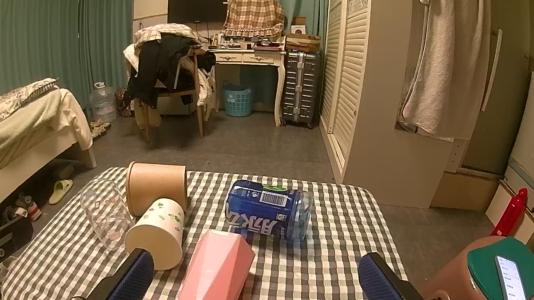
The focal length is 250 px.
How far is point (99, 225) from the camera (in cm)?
28.3
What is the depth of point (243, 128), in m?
2.17
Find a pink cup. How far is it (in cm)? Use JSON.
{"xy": [215, 281], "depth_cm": 21.4}
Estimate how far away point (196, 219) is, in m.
0.36
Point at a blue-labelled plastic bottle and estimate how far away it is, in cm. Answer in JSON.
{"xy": [268, 210], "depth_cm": 30.6}
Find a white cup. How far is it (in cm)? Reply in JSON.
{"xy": [157, 234], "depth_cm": 25.6}
